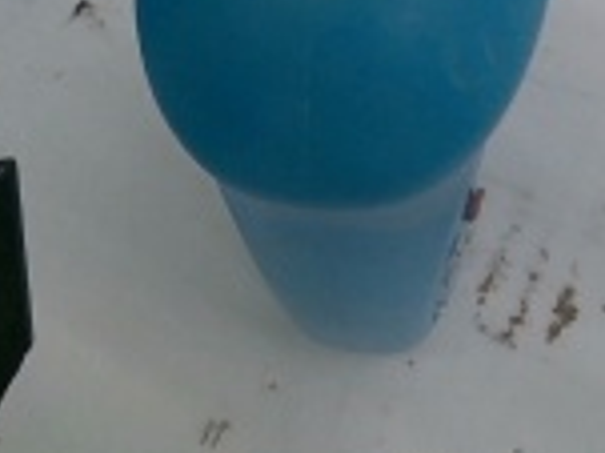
The distance from the camera to the upright blue bottle at 350,82 is 10 centimeters.
Measured from the camera, the closer of point 418,106 and point 138,158 is point 418,106.
For point 162,202 versus point 6,282, closer to the camera is point 6,282.
The picture puts point 542,106 at a depth of 26 centimeters.
